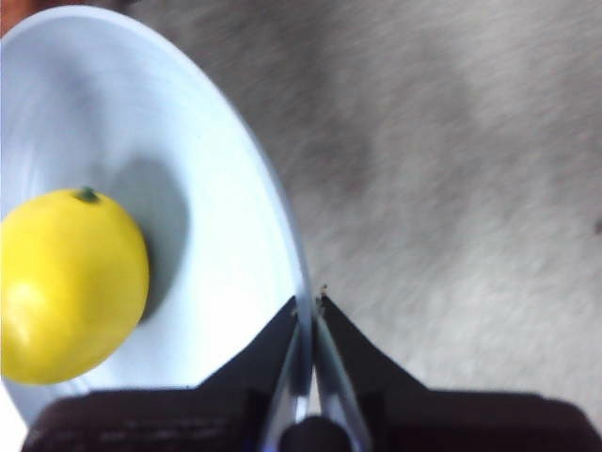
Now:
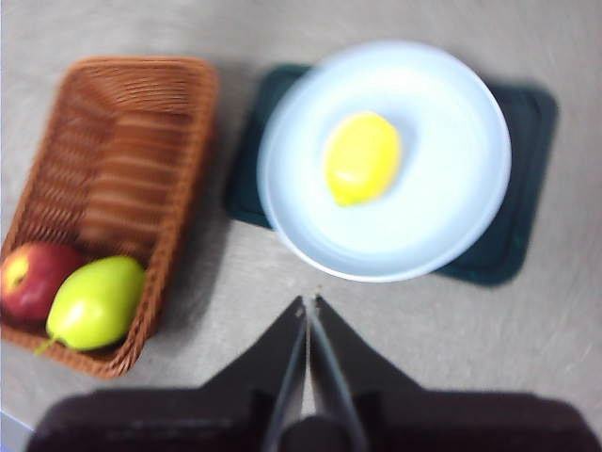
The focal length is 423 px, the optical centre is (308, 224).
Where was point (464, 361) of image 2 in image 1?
[503, 54]
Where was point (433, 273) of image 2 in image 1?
out of view
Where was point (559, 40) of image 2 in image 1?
out of view
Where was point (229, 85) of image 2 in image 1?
out of view
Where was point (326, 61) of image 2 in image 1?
out of view
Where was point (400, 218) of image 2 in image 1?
out of view
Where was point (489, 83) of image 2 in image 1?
out of view
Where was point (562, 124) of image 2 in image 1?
out of view
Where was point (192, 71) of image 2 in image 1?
out of view
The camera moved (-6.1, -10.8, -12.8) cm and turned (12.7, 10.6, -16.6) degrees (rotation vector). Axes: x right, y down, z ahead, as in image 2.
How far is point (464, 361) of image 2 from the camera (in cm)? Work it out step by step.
Match in image 1: (503, 54)
Lens distortion: small
Corrected for the turn = (503, 54) rotated by (-12.7, -10.6, 16.6) degrees = (431, 206)
Shift in y = 206 - 361 = -155 px
Pixels from centre = 206 - 224 = -18 px
Depth = (focal length × move down - pixels from centre × move ahead) / shift = (423 × (-10.8) - (-18) × (-12.8)) / (-155) = (-4568.4 - 230.4) / (-155) = -4798.8 / (-155) = 31.0 cm
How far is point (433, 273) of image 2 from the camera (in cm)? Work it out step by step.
Match in image 1: out of view, so can't triangulate
Depth ≈ 33.3 cm
